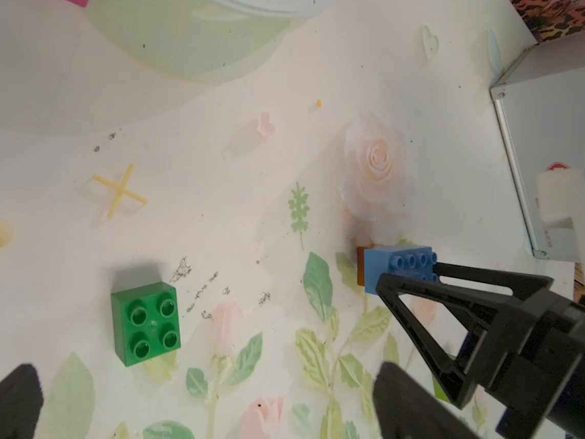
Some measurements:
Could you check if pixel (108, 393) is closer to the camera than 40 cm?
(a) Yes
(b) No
(a) Yes
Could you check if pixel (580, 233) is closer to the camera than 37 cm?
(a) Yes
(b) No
(a) Yes
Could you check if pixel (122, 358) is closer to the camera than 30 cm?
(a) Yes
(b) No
(a) Yes
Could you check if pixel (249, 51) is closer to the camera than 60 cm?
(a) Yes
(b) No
(a) Yes
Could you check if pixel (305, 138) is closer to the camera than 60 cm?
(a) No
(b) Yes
(b) Yes
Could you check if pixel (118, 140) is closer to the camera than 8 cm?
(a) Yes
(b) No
(b) No
